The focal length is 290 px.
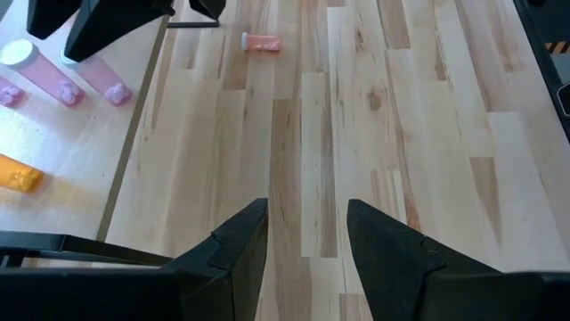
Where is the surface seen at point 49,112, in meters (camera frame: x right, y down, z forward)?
(-0.230, -0.048, 0.277)

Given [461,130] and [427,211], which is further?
[461,130]

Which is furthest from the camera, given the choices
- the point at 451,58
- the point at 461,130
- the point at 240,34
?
the point at 240,34

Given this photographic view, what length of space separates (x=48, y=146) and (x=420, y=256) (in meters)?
0.32

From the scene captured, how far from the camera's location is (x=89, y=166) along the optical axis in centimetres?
25.4

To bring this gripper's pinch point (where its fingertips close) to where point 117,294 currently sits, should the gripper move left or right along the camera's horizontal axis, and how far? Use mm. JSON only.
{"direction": "left", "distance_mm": 30}

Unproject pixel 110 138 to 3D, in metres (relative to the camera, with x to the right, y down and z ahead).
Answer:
(-0.161, -0.022, 0.262)

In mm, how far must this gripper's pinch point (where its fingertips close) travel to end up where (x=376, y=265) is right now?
33

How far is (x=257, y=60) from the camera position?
47.0cm

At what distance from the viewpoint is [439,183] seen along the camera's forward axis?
1.226ft

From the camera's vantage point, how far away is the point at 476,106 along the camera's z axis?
1.350 ft

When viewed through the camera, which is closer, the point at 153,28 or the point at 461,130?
the point at 153,28

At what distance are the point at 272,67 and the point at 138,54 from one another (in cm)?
21.6

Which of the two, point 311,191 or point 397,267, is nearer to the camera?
point 397,267

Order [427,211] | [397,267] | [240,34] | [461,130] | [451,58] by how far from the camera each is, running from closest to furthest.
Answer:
[397,267] < [427,211] < [461,130] < [451,58] < [240,34]

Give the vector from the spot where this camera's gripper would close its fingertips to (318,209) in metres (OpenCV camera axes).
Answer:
(0.031, 0.040, 0.262)

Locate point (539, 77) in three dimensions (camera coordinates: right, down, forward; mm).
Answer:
(374, -127, 423)

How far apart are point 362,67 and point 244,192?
0.869 feet

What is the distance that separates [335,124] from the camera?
0.42 m

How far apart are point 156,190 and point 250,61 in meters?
0.25

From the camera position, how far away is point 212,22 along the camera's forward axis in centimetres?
50.7

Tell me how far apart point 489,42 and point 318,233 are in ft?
1.34

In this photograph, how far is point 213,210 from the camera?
0.38 m

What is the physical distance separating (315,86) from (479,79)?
245mm

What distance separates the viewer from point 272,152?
40.6cm

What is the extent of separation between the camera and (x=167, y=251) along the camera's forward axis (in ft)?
1.19

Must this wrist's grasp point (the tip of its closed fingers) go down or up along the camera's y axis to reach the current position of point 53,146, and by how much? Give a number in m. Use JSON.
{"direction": "up", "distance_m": 0.034}
